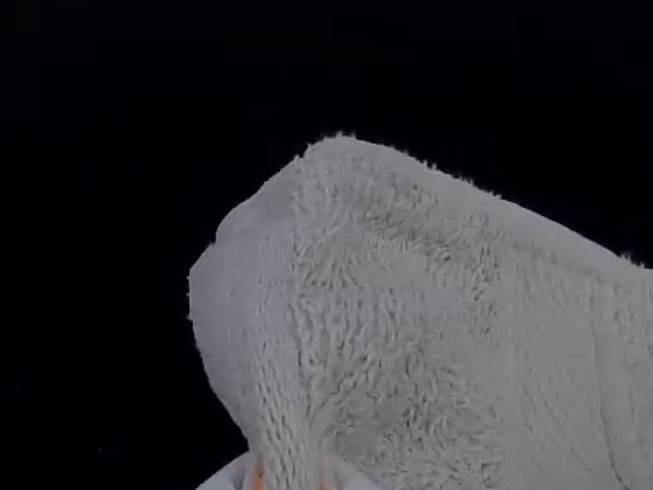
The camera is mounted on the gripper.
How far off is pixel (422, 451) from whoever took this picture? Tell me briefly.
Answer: 6.0 inches from the camera.
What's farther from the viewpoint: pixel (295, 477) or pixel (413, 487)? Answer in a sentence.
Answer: Pixel (413, 487) is more distant.
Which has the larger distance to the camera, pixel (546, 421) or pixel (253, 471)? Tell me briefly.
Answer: Pixel (546, 421), by depth.
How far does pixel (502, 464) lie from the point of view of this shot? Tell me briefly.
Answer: 6.1 inches.
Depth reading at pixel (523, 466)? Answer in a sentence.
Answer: It's about 6.1 inches away.
